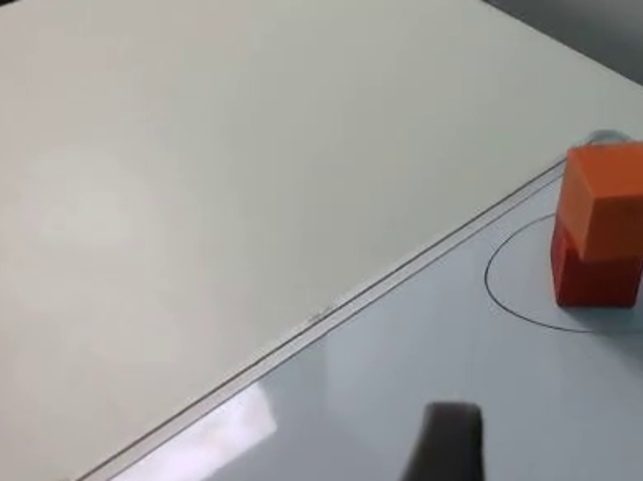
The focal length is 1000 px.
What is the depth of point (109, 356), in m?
0.607
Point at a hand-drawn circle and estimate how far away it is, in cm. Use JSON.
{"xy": [518, 277], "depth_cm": 66.7}
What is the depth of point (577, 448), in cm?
56.5
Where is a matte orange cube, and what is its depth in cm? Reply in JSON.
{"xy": [617, 193], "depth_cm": 57.6}
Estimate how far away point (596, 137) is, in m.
0.800
